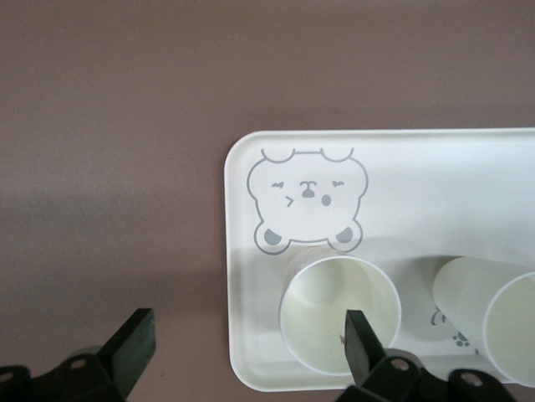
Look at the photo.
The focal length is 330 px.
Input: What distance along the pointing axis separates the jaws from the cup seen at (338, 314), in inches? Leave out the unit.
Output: 4.4
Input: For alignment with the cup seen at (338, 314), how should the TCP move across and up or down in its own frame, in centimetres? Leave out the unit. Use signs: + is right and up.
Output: (7.0, -4.2)
